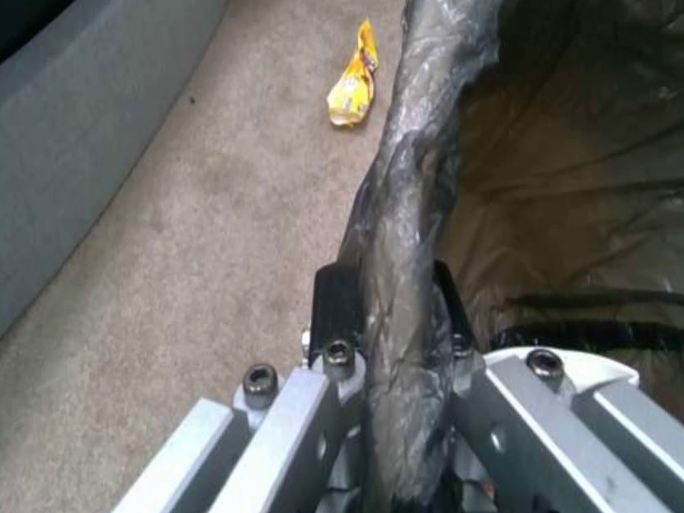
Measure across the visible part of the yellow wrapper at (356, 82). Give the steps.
True span ≈ 16.1 cm
Endpoints: (337, 124), (375, 44)
Span in the image = √((375 − 337)² + (124 − 44)²) = 89 px
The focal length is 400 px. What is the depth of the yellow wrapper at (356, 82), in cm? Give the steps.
Depth = focal length × true span / span in the image = 400 × 16.1 / 89 = 72.4 cm
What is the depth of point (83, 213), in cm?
55.1
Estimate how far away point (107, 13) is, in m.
0.515
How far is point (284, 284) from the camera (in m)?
0.539
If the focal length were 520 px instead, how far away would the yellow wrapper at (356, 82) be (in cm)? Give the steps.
Depth = focal length × true span / span in the image = 520 × 16.1 / 89 = 94.1 cm
